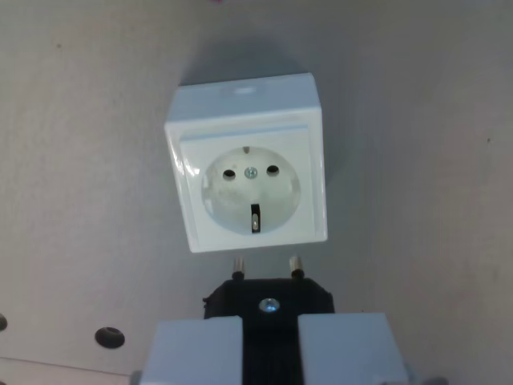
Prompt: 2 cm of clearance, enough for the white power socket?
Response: Nope.

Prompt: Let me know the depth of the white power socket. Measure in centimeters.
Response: 19.4

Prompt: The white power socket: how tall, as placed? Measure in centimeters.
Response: 5.1

